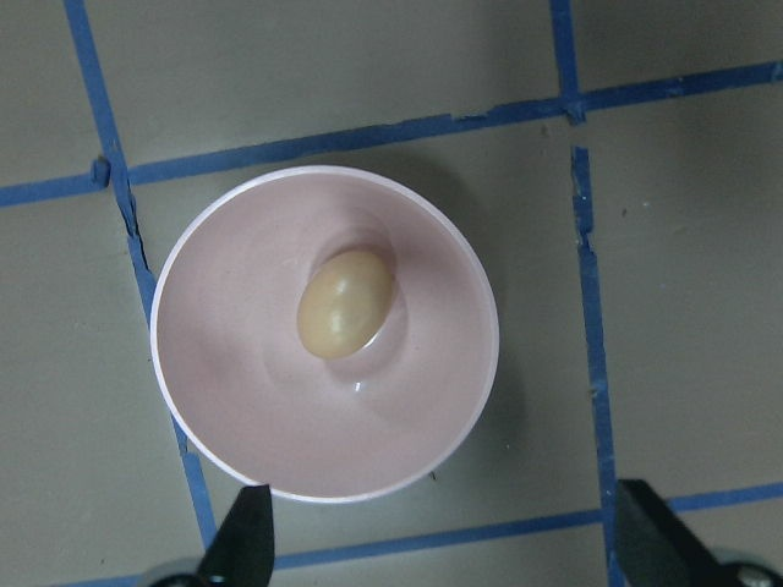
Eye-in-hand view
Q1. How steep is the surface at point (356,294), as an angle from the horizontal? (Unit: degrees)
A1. 12°.

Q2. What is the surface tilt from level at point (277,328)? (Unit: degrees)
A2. 10°.

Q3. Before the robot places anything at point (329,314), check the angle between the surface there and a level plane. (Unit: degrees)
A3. 15°.

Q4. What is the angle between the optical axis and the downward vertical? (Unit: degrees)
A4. 12°.

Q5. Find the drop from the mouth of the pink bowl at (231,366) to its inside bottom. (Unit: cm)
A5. 5.7 centimeters.

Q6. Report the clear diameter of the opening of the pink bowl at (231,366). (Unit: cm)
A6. 14.4 centimeters.

